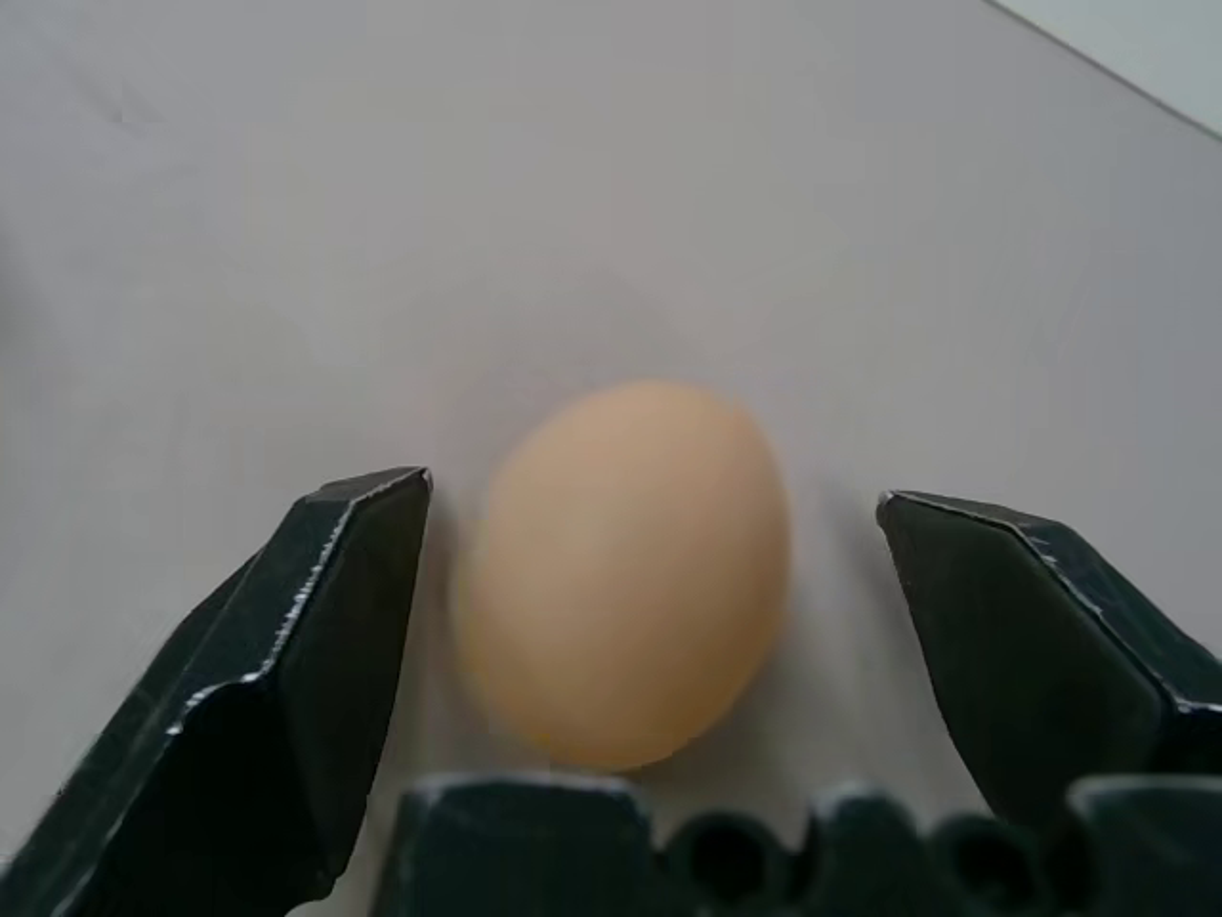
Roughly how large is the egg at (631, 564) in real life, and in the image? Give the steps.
True size ~ 4.8 cm
Edge pixels: (555, 762), (698, 391)
Size in the image = sqrt((698 - 555)**2 + (762 - 391)**2) = 398 px
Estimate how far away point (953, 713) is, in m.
0.083
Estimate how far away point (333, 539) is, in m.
0.069
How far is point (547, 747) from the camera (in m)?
0.083
